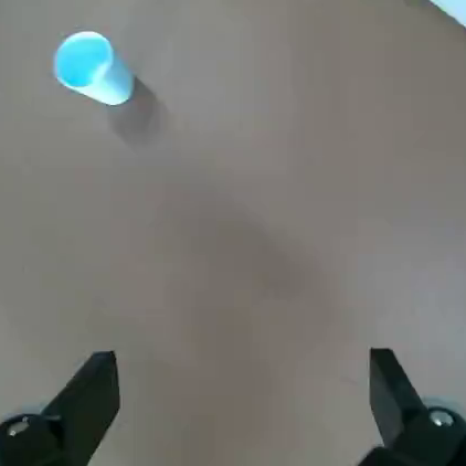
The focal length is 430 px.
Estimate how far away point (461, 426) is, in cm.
9.3
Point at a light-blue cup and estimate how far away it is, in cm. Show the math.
Position in the image: (88, 67)
Opposite edges: (83, 94), (109, 42)
Apparent size = sqrt((109 - 83)**2 + (94 - 42)**2) = 58 px
Physical size ~ 7.5 cm
Depth = focal length * physical size / apparent size = 430 * 7.5 / 58 = 55.6 cm
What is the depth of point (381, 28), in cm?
56.1
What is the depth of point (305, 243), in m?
0.531
